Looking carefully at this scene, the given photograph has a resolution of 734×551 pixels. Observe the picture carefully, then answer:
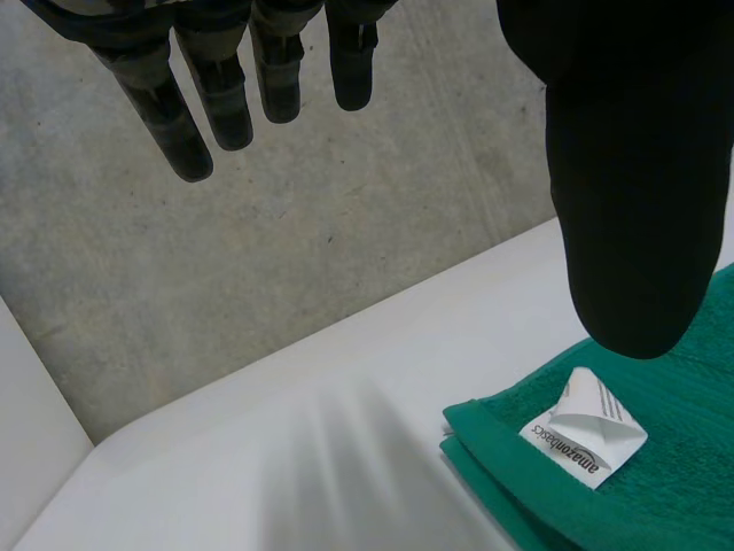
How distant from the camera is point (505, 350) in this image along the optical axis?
1.090ft

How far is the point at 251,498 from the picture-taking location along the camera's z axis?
0.930 ft

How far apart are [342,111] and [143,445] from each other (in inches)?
16.95

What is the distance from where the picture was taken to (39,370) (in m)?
0.485

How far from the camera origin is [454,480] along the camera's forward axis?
0.739 ft

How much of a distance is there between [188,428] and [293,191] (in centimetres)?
28.9

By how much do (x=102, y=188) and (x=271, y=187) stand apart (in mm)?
188

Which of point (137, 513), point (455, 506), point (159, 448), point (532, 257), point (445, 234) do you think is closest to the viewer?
point (455, 506)

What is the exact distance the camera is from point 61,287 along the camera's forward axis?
509mm

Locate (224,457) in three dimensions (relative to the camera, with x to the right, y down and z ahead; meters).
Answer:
(-0.113, 0.140, 0.352)

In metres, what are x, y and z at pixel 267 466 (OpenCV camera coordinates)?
(-0.070, 0.131, 0.314)

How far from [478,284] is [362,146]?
22.3 centimetres

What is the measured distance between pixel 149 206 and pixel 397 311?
31.1cm

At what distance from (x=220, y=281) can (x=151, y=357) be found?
12.2cm

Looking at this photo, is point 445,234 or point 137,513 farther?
point 445,234

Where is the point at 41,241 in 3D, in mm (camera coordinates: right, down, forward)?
(-365, -42, 500)

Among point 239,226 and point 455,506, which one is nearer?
point 455,506

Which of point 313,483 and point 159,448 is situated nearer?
point 313,483

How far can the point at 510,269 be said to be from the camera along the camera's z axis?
1.621 feet

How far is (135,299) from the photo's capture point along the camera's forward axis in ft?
1.728

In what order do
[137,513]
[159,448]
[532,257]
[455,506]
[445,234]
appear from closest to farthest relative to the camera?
[455,506], [137,513], [159,448], [532,257], [445,234]

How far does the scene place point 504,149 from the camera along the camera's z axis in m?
0.597

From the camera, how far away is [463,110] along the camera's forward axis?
580 millimetres
